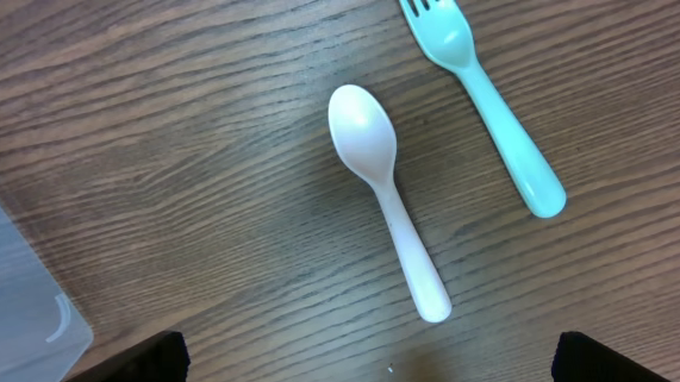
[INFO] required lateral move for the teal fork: Right
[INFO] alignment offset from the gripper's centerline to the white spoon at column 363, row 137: Left: 0.1 centimeters, then up: 2.3 centimeters
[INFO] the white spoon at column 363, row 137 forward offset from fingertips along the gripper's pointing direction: 12.9 centimeters
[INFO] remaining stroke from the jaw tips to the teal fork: 14.0 centimeters
